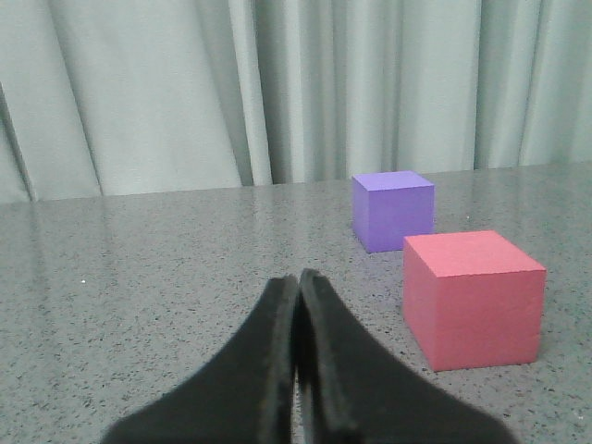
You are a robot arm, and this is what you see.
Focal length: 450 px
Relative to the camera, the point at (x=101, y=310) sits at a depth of 340 millimeters.
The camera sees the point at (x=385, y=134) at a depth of 681 millimeters.
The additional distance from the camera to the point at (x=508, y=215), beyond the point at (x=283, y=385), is 415 millimeters.
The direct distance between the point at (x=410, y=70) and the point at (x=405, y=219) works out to 333 millimeters.
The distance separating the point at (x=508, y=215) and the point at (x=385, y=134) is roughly 245 millimeters.
